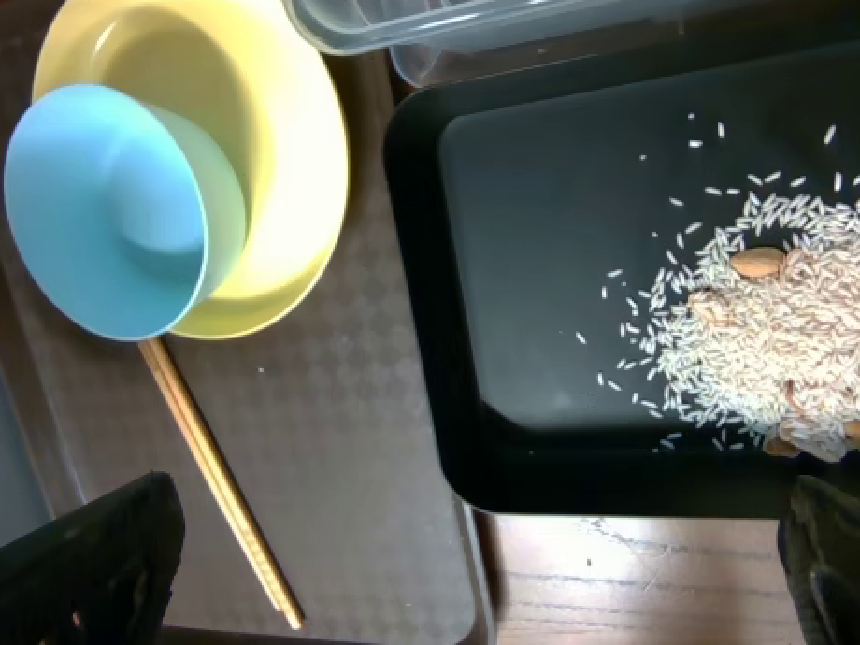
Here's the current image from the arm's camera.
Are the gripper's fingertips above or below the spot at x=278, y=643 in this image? In the image, the gripper's fingertips are above the spot at x=278, y=643.
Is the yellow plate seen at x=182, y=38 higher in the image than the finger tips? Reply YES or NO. YES.
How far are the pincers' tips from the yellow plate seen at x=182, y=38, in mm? The fingertips are 300 mm from the yellow plate seen at x=182, y=38.
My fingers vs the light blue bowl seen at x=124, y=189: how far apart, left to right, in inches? Best guess: 7.6 in left.
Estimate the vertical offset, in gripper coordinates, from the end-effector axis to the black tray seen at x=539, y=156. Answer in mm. In the tool frame, the vertical correction needed to align with the black tray seen at x=539, y=156 is 20 mm up.
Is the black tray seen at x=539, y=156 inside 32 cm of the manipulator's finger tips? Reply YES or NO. YES.
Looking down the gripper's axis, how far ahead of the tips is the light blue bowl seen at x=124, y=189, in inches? 10.0 in forward.
